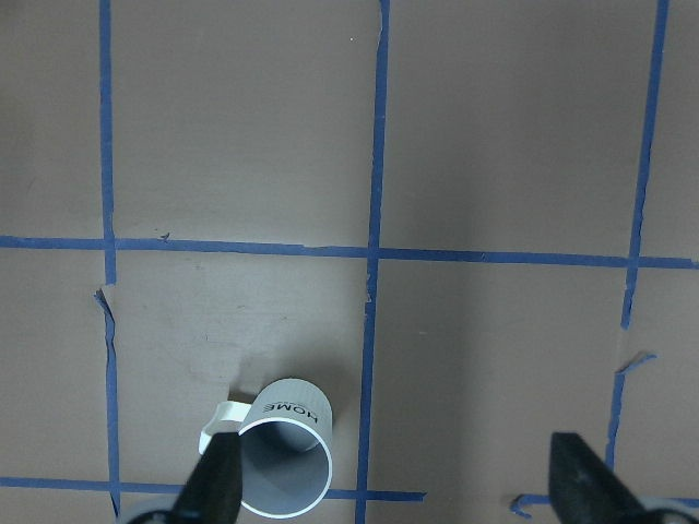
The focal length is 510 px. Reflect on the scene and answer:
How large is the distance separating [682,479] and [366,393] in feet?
1.072

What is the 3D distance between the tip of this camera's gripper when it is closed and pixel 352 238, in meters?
0.315

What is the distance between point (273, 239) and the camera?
0.464m

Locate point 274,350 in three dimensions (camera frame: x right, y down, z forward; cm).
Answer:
(-7.5, 8.5, 47.9)

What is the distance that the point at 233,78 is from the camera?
44.5cm

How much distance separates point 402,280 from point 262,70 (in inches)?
8.87

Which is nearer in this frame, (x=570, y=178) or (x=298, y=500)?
(x=298, y=500)

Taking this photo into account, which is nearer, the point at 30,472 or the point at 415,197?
the point at 415,197

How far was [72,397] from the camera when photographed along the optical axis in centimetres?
48.3

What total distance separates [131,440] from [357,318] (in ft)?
0.822

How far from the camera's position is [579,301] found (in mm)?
474

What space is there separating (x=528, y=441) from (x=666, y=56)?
0.376 m

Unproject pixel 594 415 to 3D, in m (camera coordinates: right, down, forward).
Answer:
(0.233, 0.150, 0.489)

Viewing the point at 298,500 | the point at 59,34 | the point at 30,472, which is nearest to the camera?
the point at 298,500

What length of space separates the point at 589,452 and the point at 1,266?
51.3 centimetres

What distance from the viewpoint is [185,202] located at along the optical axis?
1.506 ft

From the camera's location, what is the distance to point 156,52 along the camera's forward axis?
44.1 centimetres

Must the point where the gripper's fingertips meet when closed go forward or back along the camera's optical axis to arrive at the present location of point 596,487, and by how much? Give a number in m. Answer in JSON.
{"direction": "back", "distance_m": 0.043}

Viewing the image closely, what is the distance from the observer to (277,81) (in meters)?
0.445

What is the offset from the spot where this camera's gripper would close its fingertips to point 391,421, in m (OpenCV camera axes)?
(0.024, 0.097, 0.329)

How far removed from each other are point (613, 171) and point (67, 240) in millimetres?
502

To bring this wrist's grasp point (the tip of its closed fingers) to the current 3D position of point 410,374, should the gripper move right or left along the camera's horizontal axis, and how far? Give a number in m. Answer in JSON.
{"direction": "right", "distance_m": 0.042}

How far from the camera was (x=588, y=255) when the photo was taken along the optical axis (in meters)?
0.468

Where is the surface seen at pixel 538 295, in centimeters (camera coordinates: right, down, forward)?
(17.3, 3.2, 47.3)

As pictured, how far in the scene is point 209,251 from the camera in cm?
46.5

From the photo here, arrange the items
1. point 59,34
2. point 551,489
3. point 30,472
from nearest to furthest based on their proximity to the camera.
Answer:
1. point 551,489
2. point 59,34
3. point 30,472

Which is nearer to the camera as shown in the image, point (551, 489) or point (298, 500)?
point (551, 489)
